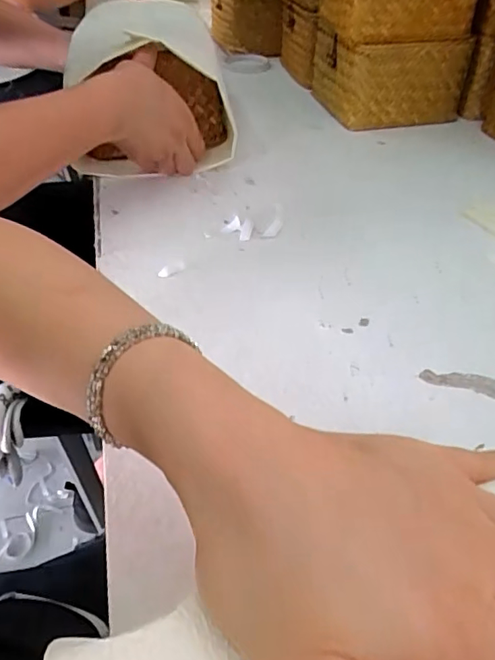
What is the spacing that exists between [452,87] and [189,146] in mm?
397

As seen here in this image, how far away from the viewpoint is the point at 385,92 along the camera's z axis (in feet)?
2.283

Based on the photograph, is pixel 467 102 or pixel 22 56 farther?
pixel 22 56

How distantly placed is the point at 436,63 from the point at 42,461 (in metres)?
1.117

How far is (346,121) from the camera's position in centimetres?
72.7

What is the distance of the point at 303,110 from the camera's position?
790mm

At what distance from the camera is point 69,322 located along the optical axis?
212 mm

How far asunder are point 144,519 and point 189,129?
0.434m

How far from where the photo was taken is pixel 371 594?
0.444ft

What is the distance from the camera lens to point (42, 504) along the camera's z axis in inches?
43.82

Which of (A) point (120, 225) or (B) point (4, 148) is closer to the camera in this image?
(B) point (4, 148)

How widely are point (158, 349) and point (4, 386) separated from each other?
462 millimetres

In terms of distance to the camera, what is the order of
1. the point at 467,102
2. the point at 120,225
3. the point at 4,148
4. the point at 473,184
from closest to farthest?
the point at 4,148 < the point at 120,225 < the point at 473,184 < the point at 467,102

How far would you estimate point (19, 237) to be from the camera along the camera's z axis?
0.849 ft

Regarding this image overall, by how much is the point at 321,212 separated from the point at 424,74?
1.014 ft

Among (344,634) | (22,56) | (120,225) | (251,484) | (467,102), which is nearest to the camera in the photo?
(344,634)

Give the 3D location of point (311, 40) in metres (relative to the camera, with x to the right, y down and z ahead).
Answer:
(0.101, -0.459, 0.822)

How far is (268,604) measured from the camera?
13.3 centimetres

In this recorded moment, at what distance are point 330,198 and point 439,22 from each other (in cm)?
31.8

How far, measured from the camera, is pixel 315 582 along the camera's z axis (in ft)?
0.444

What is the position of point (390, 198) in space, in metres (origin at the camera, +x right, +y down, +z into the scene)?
(0.152, -0.140, 0.549)

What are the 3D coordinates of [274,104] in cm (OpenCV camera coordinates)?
(4.2, -35.5, 81.6)

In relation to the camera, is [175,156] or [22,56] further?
[22,56]
